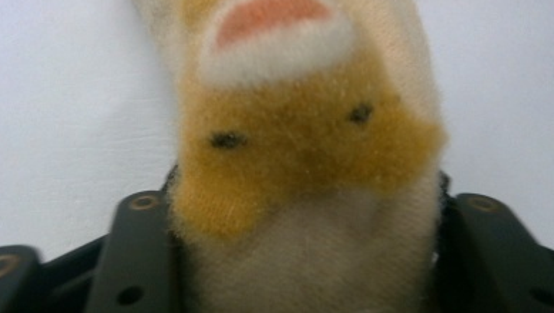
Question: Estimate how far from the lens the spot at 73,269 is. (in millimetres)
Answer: 64 mm

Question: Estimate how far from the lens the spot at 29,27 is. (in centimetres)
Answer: 12.2 cm

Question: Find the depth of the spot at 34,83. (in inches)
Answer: 4.6 in

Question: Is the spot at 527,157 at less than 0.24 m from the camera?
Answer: yes

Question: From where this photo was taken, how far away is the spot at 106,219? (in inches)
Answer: 4.2 in

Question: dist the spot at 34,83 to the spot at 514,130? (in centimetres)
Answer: 18.2 cm

